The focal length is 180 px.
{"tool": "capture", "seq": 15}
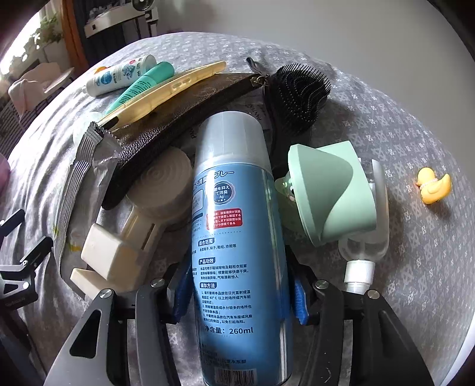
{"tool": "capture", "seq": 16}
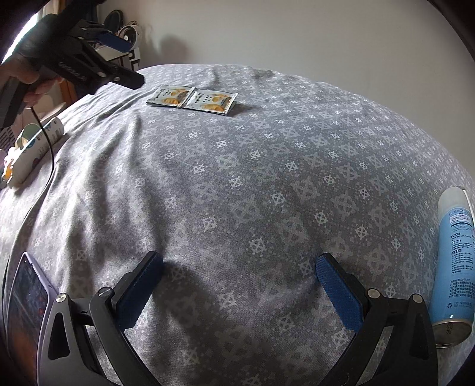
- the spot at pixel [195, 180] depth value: 0.137 meters.
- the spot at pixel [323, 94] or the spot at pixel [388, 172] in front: The spot at pixel [388, 172].
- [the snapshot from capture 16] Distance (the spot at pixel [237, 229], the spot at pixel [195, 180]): 0.051 meters.
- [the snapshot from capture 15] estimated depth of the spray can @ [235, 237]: 0.078 meters.
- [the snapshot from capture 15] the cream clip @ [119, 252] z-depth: 0.071 meters.
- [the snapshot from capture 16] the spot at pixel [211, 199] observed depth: 0.126 meters.
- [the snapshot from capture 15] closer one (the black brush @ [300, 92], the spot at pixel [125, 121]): The spot at pixel [125, 121].
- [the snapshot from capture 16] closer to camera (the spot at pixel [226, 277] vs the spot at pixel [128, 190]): The spot at pixel [226, 277].
